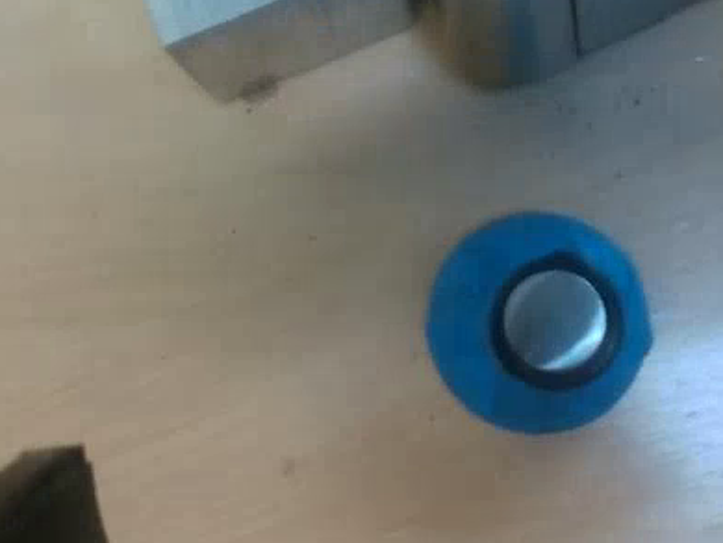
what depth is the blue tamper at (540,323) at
About 0.193 metres
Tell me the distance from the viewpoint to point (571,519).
About 0.258 metres
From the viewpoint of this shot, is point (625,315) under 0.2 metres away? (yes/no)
No
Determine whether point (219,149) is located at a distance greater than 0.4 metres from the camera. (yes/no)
No
